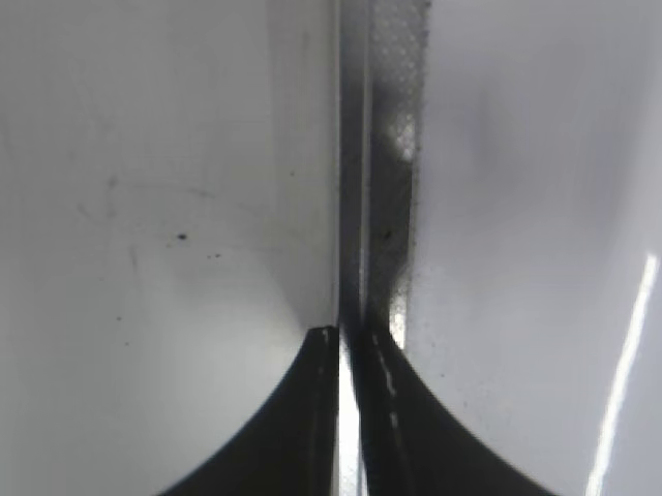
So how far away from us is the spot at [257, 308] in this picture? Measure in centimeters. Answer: Approx. 12.5 cm.
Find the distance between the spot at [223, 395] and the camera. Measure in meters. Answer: Approx. 0.133 m.
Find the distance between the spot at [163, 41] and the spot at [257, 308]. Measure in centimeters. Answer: Approx. 6.3 cm.
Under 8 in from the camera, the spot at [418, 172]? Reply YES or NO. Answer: YES.
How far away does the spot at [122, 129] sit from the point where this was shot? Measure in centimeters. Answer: Approx. 10.7 cm.
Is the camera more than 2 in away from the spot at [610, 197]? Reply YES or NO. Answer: YES.
